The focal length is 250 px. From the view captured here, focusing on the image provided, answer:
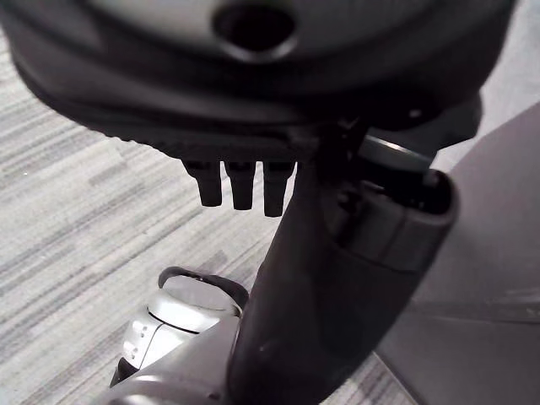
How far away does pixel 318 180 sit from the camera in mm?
65

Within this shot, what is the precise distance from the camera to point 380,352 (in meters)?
0.252

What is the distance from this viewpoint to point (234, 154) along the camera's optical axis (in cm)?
7.5

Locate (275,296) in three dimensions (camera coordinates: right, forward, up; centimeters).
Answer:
(0.1, 8.2, -2.7)

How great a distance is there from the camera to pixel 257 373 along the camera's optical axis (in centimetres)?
9.3

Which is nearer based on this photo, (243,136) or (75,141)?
(243,136)

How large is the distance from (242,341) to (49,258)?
0.597m

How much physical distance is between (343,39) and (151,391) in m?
0.144

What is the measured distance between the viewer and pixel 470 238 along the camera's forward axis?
0.214 meters

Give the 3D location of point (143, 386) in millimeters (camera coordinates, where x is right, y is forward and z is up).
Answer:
(-57, 113, -78)

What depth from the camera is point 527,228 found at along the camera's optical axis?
0.543ft

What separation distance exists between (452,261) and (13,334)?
2.289 feet

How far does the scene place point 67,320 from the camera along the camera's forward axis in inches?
18.89

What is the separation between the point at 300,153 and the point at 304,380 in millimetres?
72

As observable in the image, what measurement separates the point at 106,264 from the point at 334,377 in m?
0.574

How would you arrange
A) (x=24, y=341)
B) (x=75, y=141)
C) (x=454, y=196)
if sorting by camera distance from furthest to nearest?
1. (x=75, y=141)
2. (x=24, y=341)
3. (x=454, y=196)

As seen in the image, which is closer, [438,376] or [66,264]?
[438,376]

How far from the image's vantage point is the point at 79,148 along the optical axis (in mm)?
587

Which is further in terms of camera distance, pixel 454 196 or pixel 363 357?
pixel 363 357

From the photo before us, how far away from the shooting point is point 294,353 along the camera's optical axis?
8.0cm

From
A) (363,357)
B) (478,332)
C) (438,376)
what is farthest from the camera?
(438,376)

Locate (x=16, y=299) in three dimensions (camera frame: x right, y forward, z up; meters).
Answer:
(-0.487, 0.475, -0.164)

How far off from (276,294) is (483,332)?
0.141 metres
